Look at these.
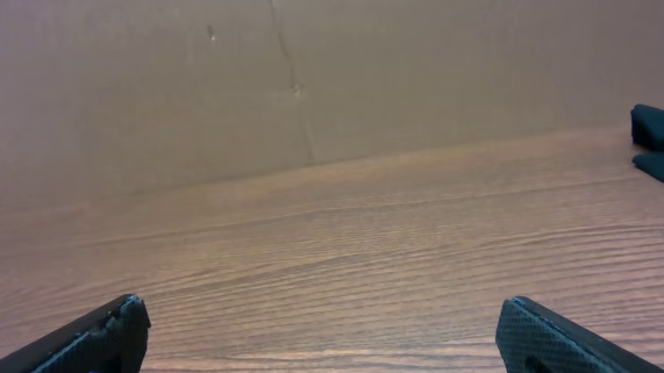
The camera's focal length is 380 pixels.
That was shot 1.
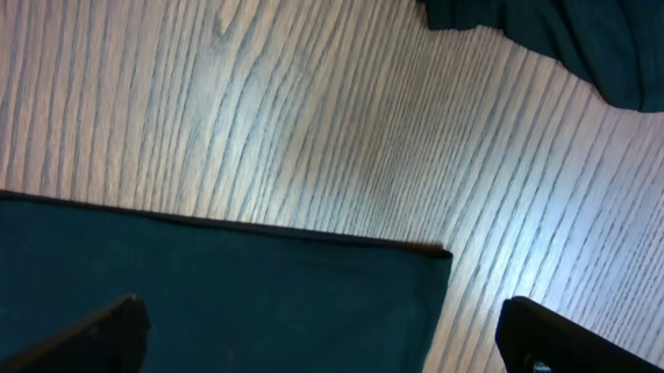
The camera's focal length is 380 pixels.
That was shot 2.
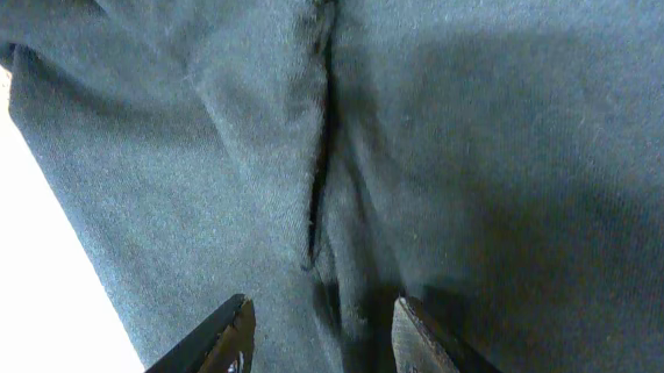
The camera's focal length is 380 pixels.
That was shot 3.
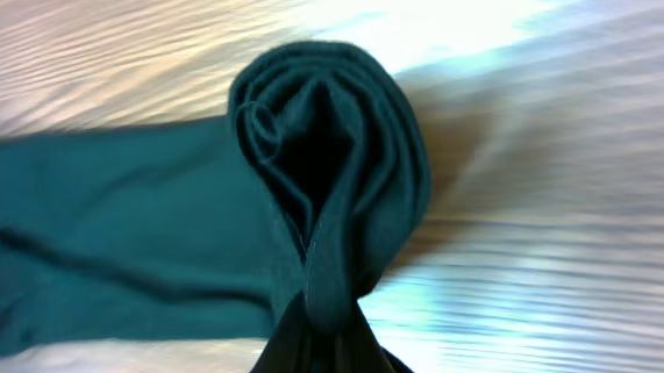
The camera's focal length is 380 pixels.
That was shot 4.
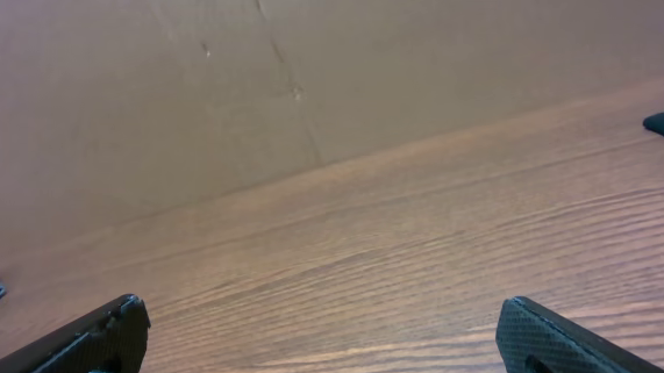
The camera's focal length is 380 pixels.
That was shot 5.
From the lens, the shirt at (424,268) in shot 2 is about 24.2 cm away.
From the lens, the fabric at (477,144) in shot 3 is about 9.0 cm away.
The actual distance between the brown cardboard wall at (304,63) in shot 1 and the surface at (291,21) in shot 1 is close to 6.1 cm.
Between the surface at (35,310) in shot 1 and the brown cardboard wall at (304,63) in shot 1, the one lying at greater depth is the brown cardboard wall at (304,63) in shot 1.
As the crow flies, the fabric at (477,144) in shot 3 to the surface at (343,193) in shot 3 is 3.6 cm.
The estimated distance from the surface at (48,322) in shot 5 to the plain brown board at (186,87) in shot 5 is 38.4 cm.
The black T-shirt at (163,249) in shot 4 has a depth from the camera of 30.0 cm.
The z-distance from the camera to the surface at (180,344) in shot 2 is 25.6 cm.
